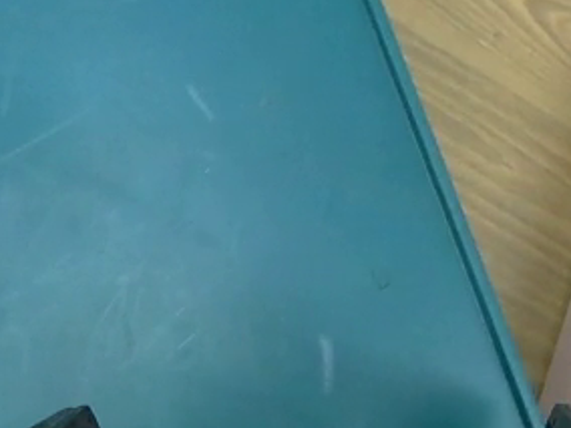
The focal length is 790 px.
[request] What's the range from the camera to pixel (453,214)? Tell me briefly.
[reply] 18.8 cm, roughly.
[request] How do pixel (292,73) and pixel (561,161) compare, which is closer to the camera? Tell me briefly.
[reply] Pixel (292,73).
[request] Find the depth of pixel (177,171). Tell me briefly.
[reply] Around 19.4 cm.
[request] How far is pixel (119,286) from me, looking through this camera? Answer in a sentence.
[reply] The camera is 18.7 cm from pixel (119,286).
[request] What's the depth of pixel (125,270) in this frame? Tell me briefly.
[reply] Around 18.8 cm.
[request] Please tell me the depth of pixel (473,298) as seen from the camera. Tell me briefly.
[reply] Somewhere near 18.5 cm.
